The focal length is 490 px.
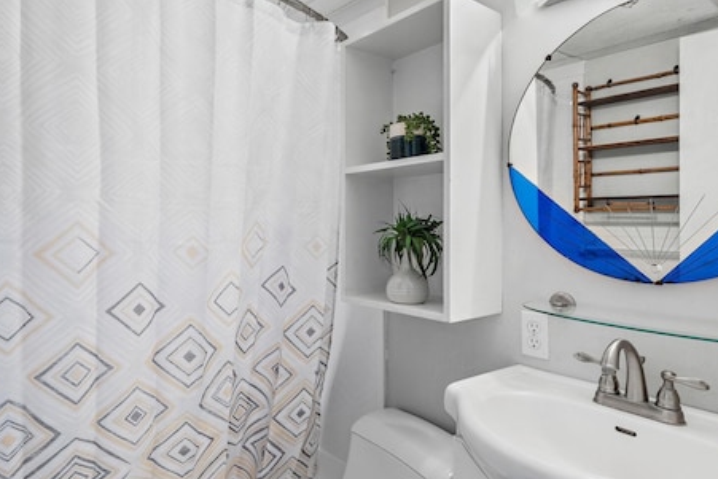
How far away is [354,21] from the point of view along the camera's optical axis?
1933 millimetres

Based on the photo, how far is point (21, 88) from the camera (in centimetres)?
110

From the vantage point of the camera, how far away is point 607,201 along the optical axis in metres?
1.23

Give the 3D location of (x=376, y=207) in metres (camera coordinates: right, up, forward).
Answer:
(0.05, 0.11, 1.73)

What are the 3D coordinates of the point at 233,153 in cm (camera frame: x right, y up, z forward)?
(-39, 27, 147)

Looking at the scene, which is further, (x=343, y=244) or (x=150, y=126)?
(x=343, y=244)

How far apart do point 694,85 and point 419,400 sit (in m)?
1.18

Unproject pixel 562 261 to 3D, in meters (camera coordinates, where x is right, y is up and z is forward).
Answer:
(0.52, -0.05, 1.32)

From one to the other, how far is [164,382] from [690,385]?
1.26m

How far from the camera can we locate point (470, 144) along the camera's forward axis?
1349 mm

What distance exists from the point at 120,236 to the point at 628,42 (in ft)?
4.43

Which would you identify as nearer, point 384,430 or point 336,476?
point 384,430

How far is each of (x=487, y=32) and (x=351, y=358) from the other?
128 centimetres

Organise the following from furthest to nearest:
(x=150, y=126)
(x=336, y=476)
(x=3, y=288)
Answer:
(x=336, y=476) → (x=150, y=126) → (x=3, y=288)

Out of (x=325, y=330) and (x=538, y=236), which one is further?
(x=325, y=330)

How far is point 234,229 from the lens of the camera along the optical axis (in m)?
1.50

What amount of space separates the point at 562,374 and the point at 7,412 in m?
1.38

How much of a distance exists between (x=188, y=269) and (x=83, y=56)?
0.64 m

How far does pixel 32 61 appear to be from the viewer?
3.63 ft

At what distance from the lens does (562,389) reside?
1219 millimetres

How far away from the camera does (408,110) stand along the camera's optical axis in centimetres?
173

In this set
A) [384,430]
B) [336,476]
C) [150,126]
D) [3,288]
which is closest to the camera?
[3,288]

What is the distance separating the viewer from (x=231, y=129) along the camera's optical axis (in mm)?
1463
